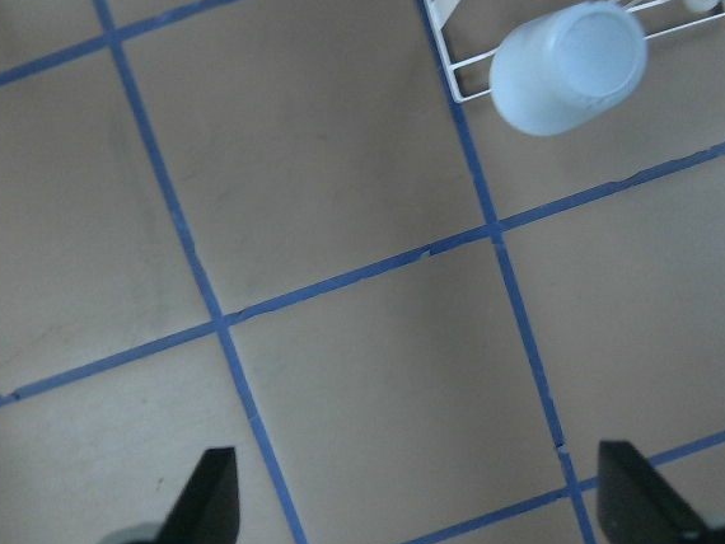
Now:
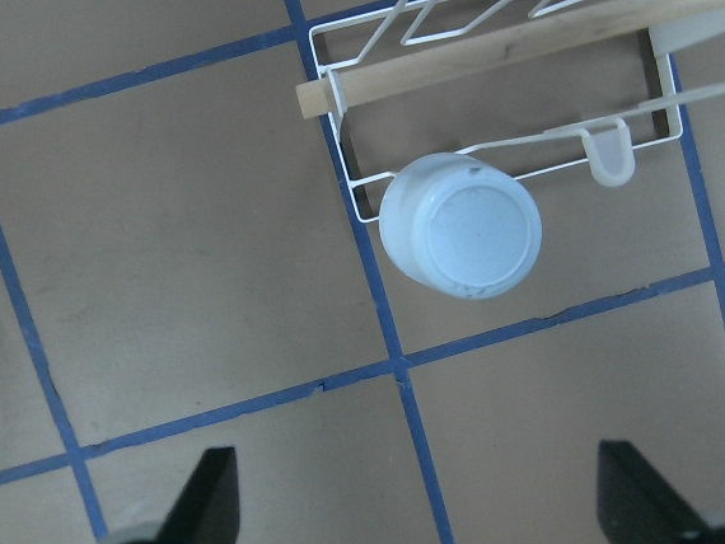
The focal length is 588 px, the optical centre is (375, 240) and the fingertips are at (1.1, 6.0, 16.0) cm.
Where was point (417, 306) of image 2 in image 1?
[509, 176]
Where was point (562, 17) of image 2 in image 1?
out of view
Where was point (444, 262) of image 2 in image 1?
[572, 76]
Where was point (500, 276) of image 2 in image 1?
[615, 87]
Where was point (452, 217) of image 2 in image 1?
[577, 40]
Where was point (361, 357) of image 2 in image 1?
[462, 224]
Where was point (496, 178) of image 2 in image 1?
[609, 7]
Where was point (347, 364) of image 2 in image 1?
[450, 230]
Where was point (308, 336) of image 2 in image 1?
[415, 207]
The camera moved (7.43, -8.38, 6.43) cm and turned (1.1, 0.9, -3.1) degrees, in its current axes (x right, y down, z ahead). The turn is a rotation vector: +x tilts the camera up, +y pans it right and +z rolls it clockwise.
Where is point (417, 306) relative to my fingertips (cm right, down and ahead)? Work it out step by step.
In image 1: (509, 176)
Lens distortion: small
With the camera's turn undone = (509, 176) rotated by (-1.1, -0.9, 3.1) degrees = (502, 195)
Disparity in y = 195 - 306 = -111 px
Pixels from centre = 195 - 240 = -45 px
Depth = (focal length * move down - pixels from centre * move ahead) / disparity = (588 * (-8.38) - (-45) * 6.43) / (-111) = (-4927.44 - (-289.35)) / (-111) = -4638.09 / (-111) = 41.8 cm
Right of the camera = (x - centre x) * depth / focal length = (417 - 375) * 41.8 / 588 = 3.0 cm
Down from the camera = (y - centre y) * depth / focal length = (306 - 240) * 41.8 / 588 = 4.7 cm
From the fingertips = (right, down, depth) - fingertips = (3.0, 4.7, 41.8) - (1.1, 6.0, 16.0) = (1.9, -1.3, 25.8) cm
Is that point where the fingertips would close? no
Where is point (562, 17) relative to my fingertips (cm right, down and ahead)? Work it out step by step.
In image 1: out of view, so can't triangulate
Depth by eye ~ 23.3 cm
Right of the camera = (x - centre x) * depth / focal length = (562 - 375) * 23.3 / 588 = 7.4 cm
Down from the camera = (y - centre y) * depth / focal length = (17 - 240) * 23.3 / 588 = -8.8 cm
From the fingertips = (right, down, depth) - fingertips = (7.4, -8.8, 23.3) - (1.1, 6.0, 16.0) = (6.3, -14.8, 7.3) cm
Is that point where the fingertips would close? no
